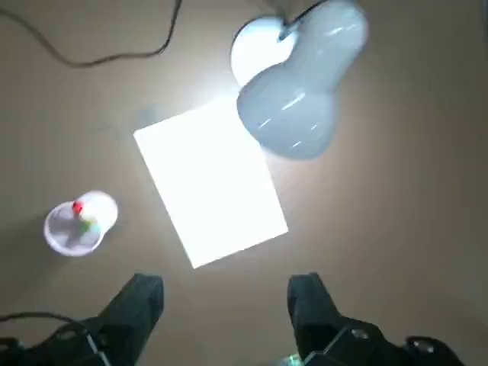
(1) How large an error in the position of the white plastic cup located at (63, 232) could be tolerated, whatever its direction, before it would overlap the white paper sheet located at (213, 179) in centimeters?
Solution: 8 centimetres
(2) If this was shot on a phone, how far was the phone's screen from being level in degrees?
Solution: 12°
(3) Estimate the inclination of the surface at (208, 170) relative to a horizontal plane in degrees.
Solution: 0°
